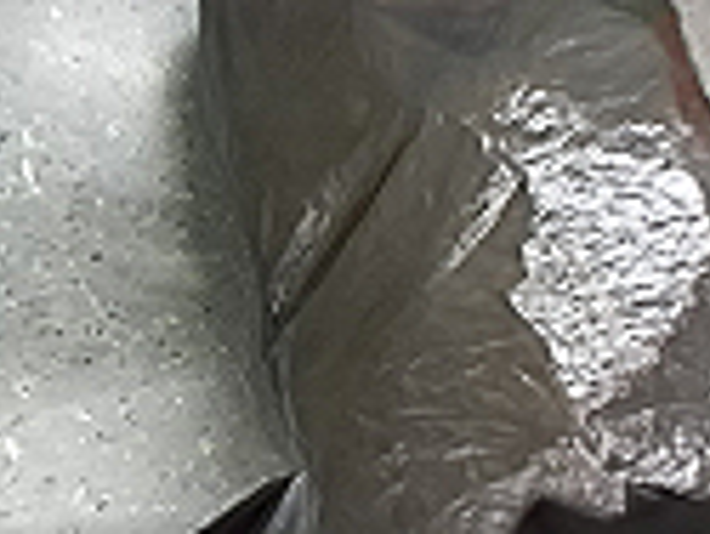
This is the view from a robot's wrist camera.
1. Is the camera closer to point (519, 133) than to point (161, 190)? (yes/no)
Yes.
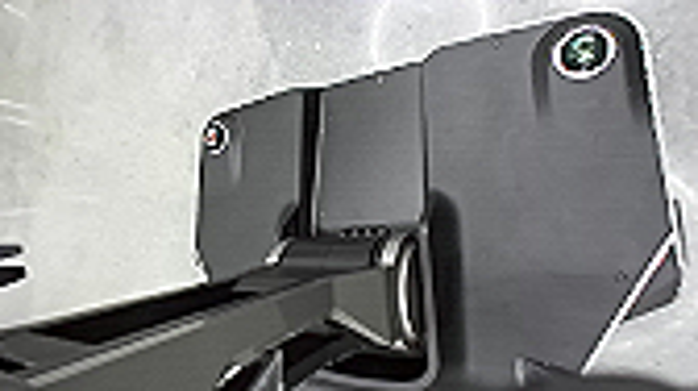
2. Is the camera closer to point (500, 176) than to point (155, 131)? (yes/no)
Yes.
